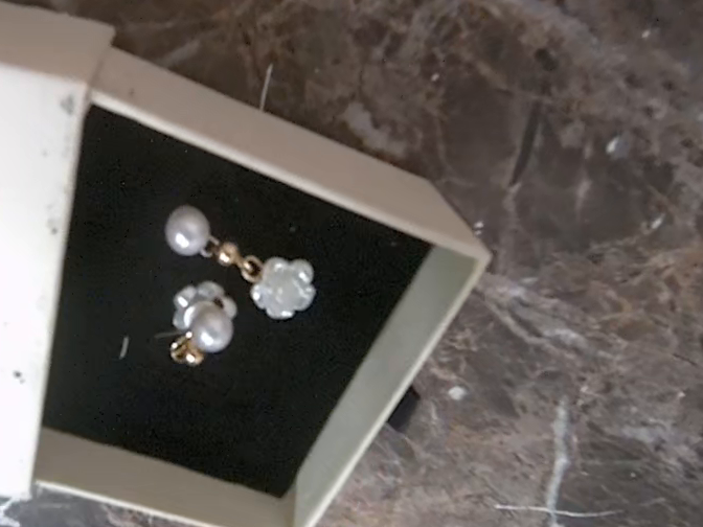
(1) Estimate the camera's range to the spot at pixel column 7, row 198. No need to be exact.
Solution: 10 centimetres
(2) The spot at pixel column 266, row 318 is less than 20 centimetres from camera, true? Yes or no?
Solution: Yes
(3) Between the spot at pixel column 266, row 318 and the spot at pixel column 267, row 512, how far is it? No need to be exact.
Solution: 4 centimetres
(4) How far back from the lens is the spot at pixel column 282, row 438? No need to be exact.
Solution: 16 centimetres
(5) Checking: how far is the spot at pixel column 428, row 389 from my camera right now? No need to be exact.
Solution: 18 centimetres
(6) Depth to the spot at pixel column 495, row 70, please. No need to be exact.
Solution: 15 centimetres
